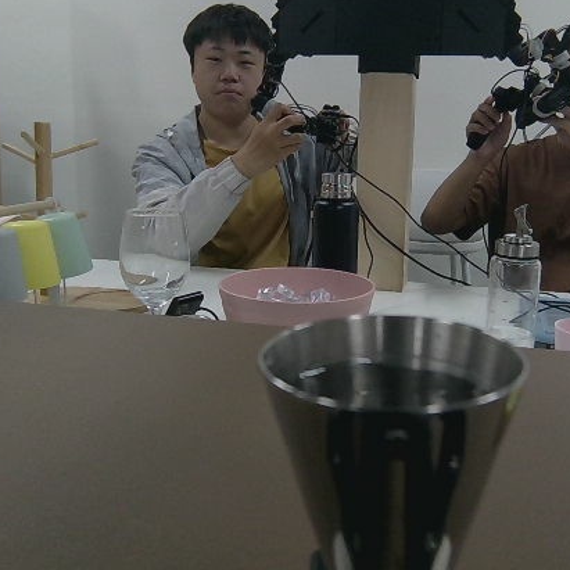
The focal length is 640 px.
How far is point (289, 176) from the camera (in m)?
1.465
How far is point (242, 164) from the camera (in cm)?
121.8
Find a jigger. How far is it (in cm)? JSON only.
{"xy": [408, 438], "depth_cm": 19.0}
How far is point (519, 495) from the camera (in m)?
0.331
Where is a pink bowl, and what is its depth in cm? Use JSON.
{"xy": [315, 278], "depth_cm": 88.8}
